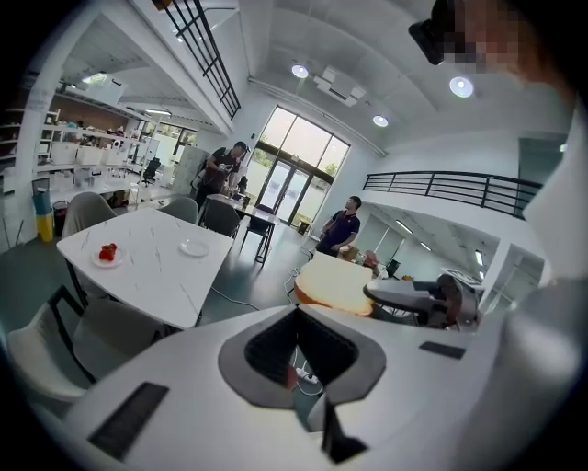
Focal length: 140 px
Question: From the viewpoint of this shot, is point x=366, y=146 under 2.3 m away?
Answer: No

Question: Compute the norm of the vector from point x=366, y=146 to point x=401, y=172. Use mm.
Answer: About 2262 mm, straight-line.

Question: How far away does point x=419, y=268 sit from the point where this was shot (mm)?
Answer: It's about 5022 mm away.

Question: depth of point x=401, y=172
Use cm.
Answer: Maybe 368.4 cm.

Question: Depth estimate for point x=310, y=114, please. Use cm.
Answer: Approximately 446.6 cm.

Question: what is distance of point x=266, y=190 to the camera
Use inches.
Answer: It's roughly 209.3 in from the lens.

